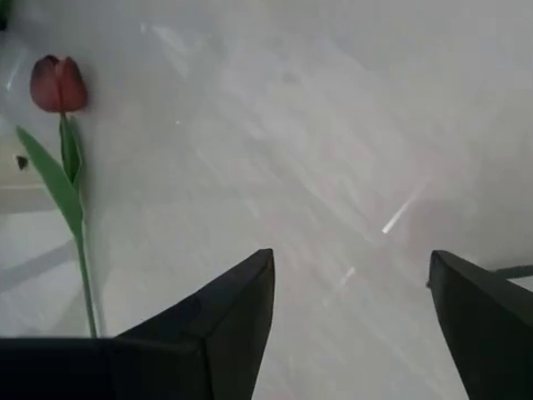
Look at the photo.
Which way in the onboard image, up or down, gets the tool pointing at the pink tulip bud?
Up, toward the pink tulip bud.
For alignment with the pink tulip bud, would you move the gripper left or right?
Looks like left.
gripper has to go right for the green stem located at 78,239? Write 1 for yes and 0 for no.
0
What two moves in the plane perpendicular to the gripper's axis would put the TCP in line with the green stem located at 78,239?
Move 23.2 cm to the left and 9.0 cm down.
